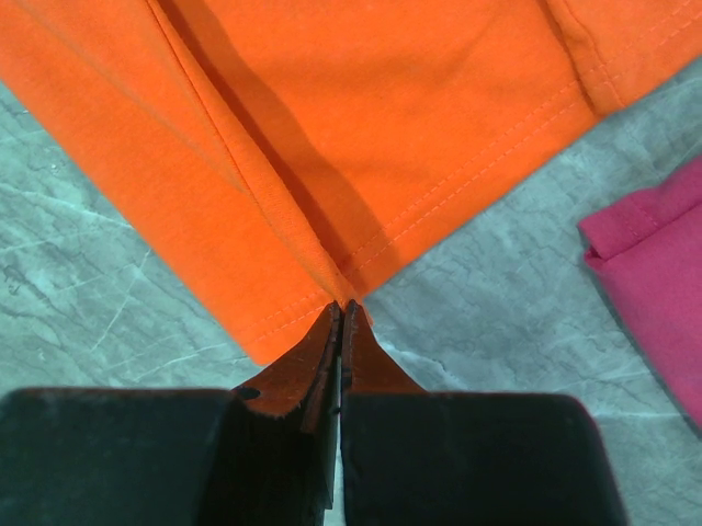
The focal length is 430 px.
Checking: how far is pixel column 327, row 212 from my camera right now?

The z-distance from the camera to pixel column 327, row 212 is 6.5 in.

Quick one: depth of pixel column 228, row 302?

The z-distance from the camera to pixel column 228, row 302 is 7.1 in.

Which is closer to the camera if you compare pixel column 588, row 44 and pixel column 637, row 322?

Checking pixel column 588, row 44 against pixel column 637, row 322, the one with less depth is pixel column 588, row 44.

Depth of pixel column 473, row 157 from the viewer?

The estimated depth of pixel column 473, row 157 from the camera is 6.3 in.

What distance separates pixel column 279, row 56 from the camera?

The estimated depth of pixel column 279, row 56 from the camera is 5.9 in.

